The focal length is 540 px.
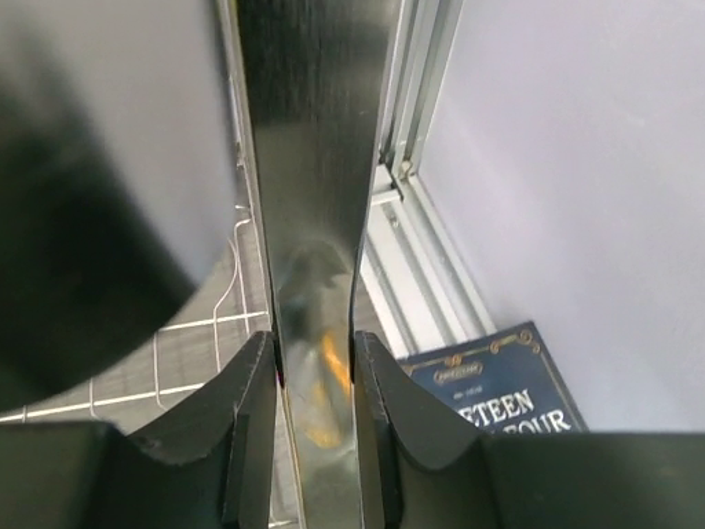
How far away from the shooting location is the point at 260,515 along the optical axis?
0.10 metres

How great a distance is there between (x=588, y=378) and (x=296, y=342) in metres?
0.31

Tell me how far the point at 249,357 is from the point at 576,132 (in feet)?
0.91

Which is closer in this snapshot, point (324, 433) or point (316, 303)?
point (316, 303)

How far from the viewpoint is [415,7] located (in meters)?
0.39

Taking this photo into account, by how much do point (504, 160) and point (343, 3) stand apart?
35.1 centimetres

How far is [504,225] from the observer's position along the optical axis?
16.37 inches

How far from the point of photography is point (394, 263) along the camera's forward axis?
0.41m

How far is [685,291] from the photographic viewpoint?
0.890 ft

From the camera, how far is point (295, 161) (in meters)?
0.08

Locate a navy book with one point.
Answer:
[504,391]

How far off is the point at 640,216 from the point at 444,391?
0.25m

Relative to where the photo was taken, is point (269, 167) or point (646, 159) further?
point (646, 159)

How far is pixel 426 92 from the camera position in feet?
1.45

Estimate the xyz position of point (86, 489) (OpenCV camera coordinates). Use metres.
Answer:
(-0.018, 0.015, 0.037)

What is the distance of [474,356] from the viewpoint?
36.7 cm

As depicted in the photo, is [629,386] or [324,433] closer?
[324,433]

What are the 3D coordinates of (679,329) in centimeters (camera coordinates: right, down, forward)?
(16.6, 3.3, 28.2)
